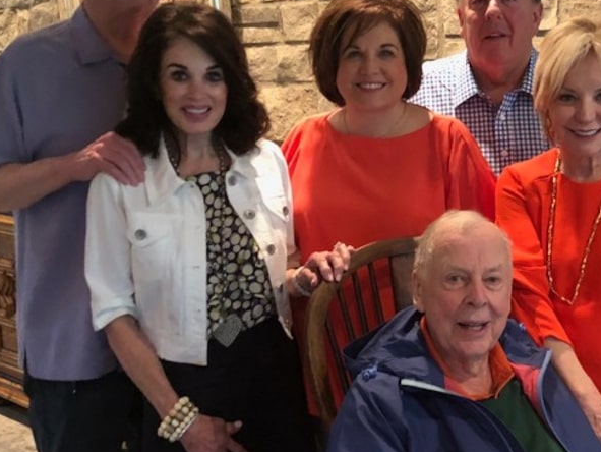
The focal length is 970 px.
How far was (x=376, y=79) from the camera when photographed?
1898mm

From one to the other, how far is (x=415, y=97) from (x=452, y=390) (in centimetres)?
98

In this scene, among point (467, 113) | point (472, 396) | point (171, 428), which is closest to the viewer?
point (472, 396)

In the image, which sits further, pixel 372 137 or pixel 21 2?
pixel 21 2

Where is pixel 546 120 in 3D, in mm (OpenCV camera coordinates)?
(429, -184, 1662)

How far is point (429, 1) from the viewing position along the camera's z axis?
2884mm

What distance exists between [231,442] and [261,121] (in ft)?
1.94

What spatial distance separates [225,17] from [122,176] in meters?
0.33

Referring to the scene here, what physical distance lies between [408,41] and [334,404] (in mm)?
722

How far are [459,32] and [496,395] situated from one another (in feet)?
5.29

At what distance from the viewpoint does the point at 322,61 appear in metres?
1.94

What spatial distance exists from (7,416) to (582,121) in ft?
11.4

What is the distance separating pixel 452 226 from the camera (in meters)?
1.46

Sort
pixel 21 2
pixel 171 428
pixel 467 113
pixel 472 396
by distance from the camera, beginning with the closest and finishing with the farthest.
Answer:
1. pixel 472 396
2. pixel 171 428
3. pixel 467 113
4. pixel 21 2

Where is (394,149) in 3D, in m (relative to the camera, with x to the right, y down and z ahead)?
(0.19, -0.15, 1.94)

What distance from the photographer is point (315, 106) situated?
3.35 metres

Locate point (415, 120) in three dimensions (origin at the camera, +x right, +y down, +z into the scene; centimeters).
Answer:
(23, -21, 196)

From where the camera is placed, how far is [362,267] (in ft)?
6.07

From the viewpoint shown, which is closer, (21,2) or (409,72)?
(409,72)

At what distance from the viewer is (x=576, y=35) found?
5.20 feet

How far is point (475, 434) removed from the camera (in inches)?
55.3

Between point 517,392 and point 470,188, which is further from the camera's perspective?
point 470,188

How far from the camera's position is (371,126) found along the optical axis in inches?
77.0
